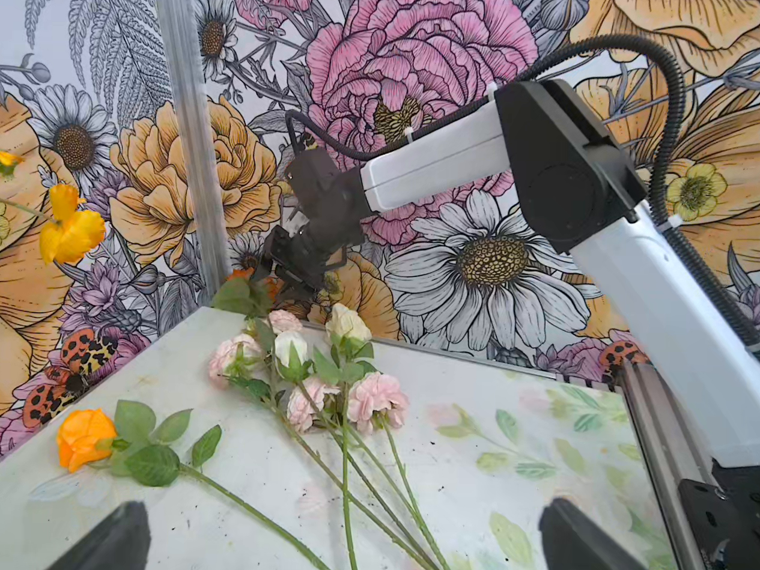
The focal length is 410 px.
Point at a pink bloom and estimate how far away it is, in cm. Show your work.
Location: (378, 394)
Opposite edges: (348, 406), (406, 396)
Size in pixels = √((406 − 348)² + (406 − 396)²) = 59 px
True size ≈ 7.1 cm
Depth = focal length × true size / size in pixels = 410 × 7.1 / 59 = 49.3 cm
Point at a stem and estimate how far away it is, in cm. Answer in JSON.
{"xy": [186, 469], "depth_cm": 44.7}
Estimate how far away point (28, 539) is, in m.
0.396
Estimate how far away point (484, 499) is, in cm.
42.6
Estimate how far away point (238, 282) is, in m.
0.755
